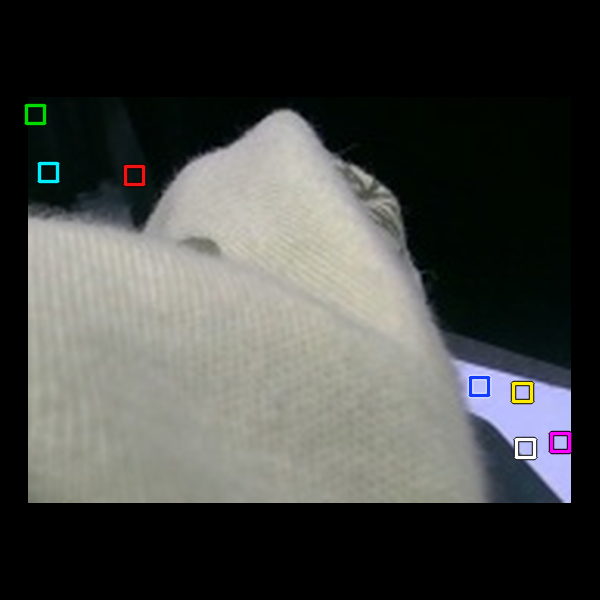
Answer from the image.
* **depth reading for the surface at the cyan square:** 235.0 cm
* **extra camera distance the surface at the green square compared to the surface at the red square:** 75.2 cm
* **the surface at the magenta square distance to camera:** 48.4 cm
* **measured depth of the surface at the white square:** 47.8 cm
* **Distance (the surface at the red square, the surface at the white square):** 120.9 cm
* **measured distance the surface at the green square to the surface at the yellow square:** 215.2 cm
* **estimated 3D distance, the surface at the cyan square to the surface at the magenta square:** 222.8 cm
